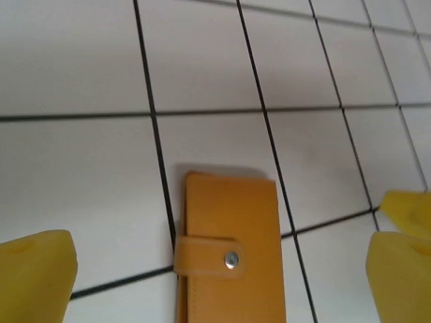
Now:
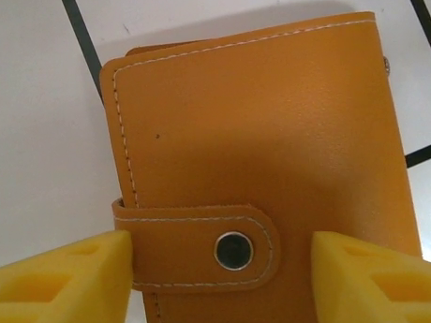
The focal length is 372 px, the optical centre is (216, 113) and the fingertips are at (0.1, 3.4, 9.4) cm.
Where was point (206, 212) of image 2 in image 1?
[222, 241]
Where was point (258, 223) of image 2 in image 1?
[240, 249]
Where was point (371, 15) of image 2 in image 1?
[274, 181]
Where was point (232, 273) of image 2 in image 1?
[230, 269]
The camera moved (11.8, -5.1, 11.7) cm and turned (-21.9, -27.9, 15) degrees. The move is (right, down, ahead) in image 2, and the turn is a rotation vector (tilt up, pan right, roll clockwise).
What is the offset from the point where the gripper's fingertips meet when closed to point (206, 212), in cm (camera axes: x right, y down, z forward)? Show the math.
In image 1: (222, 241)
Lens distortion: small
Corrected for the turn = (222, 241) rotated by (21.9, 27.9, -15) degrees = (433, 68)
Parallax in x = 433 - 206 = 227 px
Pixels from centre = 433 - 216 = 217 px
Depth = (focal length * move right - pixels from centre * move ahead) / parallax = (372 * 11.8 - 217 * 11.7) / 227 = (4389.6 - 2538.9) / 227 = 1850.7 / 227 = 8.2 cm
Right of the camera = (x - centre x) * depth / focal length = (206 - 216) * 8.2 / 372 = -0.2 cm
Down from the camera = (y - centre y) * depth / focal length = (212 - 113) * 8.2 / 372 = 2.2 cm
From the fingertips = (right, down, depth) - fingertips = (-0.2, 2.2, 8.2) - (0.1, 3.4, 9.4) = (-0.3, -1.2, -1.2) cm
Is that point where the fingertips would close? maybe
